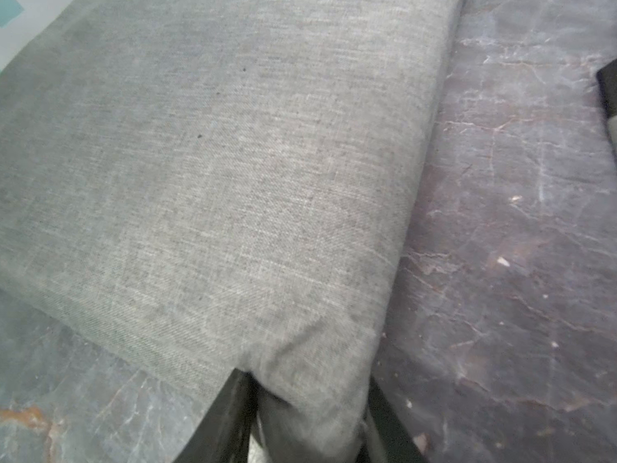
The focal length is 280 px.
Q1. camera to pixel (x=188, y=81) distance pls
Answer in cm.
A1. 13.6 cm from the camera.

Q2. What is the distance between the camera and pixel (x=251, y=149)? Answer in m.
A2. 0.108 m from the camera.

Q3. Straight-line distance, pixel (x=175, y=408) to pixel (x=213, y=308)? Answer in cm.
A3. 5.2 cm

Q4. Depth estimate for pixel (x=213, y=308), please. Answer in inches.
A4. About 3.6 in.

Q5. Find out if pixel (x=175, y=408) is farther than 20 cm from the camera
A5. No

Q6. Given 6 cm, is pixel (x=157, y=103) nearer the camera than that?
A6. No

